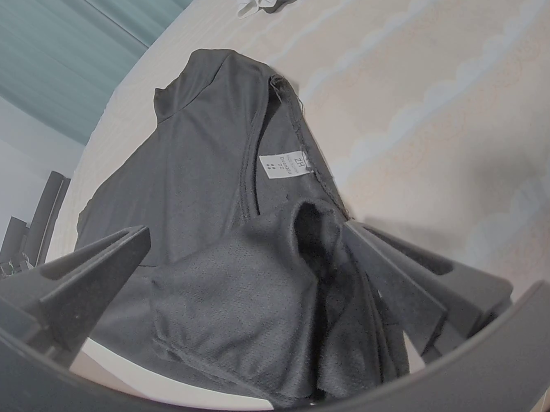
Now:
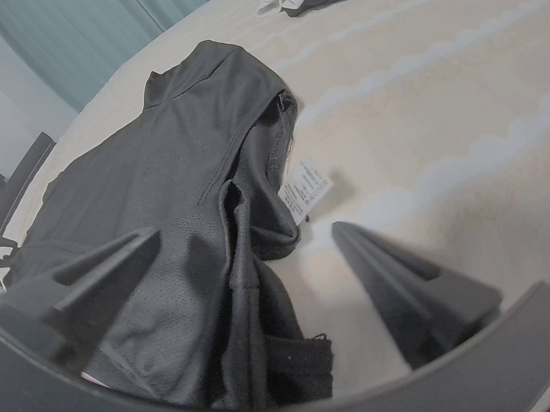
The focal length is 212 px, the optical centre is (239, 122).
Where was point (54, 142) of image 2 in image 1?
[67, 178]
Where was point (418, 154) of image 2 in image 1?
[387, 106]
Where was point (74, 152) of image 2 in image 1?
[97, 179]
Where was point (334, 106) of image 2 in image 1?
[321, 84]
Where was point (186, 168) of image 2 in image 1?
[216, 160]
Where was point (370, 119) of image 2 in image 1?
[349, 88]
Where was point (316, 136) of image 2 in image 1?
[311, 110]
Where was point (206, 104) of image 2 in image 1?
[216, 105]
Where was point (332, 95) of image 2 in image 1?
[318, 76]
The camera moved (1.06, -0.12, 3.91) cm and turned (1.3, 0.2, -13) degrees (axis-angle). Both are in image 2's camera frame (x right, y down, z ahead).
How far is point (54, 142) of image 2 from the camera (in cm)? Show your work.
In image 1: (67, 178)
Lens distortion: too large to triangulate
Estimated depth ≈ 183.5 cm
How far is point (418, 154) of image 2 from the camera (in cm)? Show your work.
In image 1: (387, 106)
Lens distortion: too large to triangulate
Estimated depth ≈ 8.2 cm
